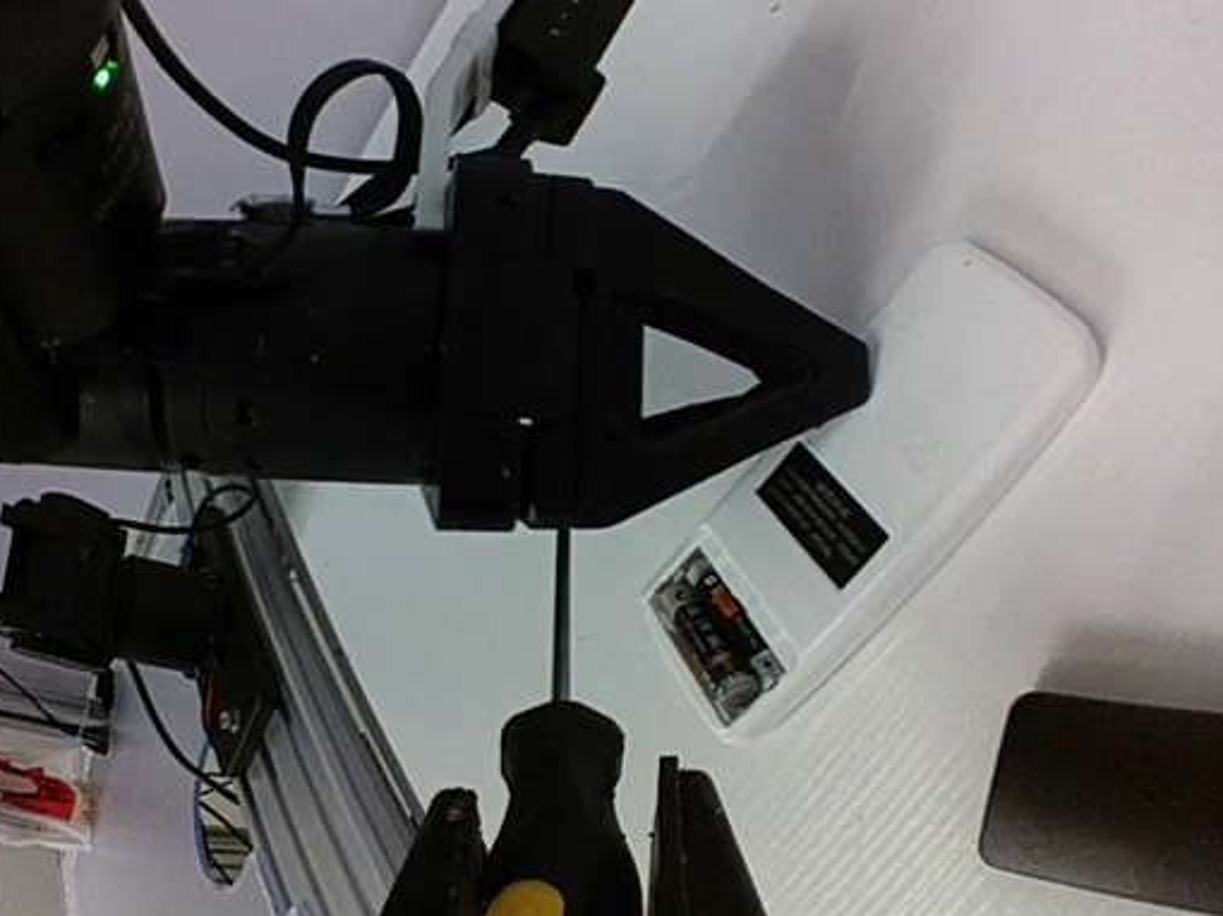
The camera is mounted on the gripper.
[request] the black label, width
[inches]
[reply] 0.7
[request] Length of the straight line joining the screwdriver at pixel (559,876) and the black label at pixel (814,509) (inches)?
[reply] 5.1
